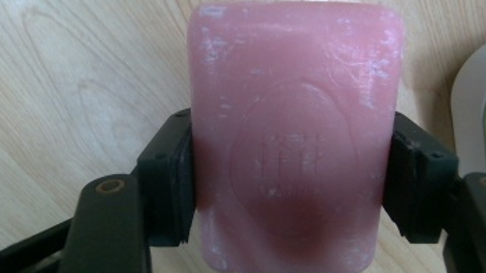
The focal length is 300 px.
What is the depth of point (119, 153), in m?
0.130
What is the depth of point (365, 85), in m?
0.069
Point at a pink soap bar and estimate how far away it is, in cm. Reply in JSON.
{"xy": [294, 61], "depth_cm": 6.7}
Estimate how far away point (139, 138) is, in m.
0.129
